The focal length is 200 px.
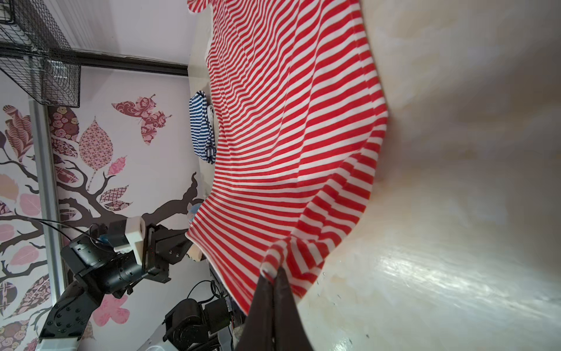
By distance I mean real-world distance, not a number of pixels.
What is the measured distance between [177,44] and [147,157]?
15.66 inches

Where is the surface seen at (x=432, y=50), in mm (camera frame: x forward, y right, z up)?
(104, 85, 58)

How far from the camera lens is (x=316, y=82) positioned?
0.530 ft

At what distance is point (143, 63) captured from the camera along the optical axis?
2.452 ft

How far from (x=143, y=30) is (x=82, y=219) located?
23.73 inches

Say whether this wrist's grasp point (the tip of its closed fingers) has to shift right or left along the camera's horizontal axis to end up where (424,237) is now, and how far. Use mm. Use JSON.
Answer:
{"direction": "right", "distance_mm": 92}

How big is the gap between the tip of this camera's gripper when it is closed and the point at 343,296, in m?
0.122

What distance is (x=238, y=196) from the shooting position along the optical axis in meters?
0.277

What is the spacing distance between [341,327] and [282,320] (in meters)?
0.167

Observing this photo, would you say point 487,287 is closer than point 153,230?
Yes

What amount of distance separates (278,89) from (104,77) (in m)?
0.814

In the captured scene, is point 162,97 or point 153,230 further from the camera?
point 162,97

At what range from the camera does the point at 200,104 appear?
53.7 cm

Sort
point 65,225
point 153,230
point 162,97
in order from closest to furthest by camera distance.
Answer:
point 153,230 < point 65,225 < point 162,97

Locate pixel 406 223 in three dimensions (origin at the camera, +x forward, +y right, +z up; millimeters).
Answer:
(125, 85, -34)

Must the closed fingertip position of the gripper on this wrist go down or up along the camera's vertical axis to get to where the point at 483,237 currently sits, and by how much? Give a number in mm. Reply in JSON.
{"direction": "up", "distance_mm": 19}

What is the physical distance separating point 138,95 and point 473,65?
3.007 ft

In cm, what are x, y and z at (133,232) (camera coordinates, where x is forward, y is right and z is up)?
(32.4, -23.0, -10.0)

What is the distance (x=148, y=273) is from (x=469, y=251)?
441mm

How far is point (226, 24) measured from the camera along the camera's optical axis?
0.319 meters

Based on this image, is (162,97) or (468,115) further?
(162,97)

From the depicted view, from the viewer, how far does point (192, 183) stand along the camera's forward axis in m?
0.808

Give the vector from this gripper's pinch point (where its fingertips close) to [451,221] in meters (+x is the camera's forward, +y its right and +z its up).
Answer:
(0.011, 0.097, 0.023)

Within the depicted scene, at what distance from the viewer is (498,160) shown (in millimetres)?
88

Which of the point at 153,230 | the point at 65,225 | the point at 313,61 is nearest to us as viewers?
the point at 313,61

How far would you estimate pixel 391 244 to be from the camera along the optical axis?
135 millimetres

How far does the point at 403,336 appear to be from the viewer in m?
0.134
